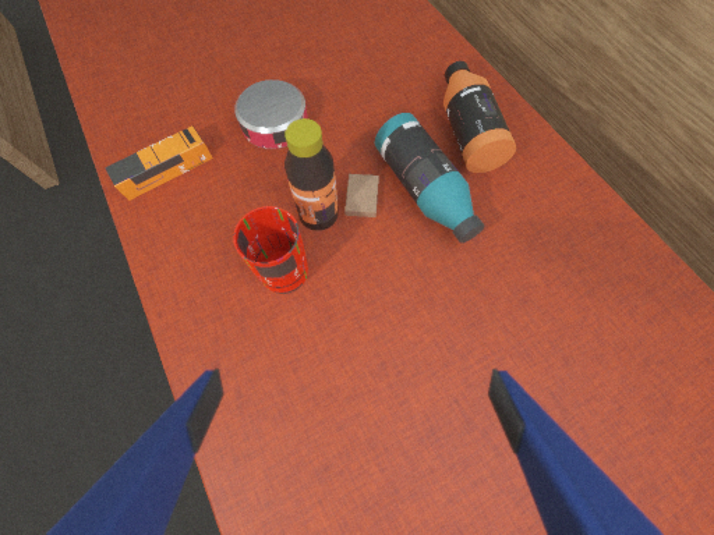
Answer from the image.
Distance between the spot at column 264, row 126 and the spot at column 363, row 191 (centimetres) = 14
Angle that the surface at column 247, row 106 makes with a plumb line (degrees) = 90
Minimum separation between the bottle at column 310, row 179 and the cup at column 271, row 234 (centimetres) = 3
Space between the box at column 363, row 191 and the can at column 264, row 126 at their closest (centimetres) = 9
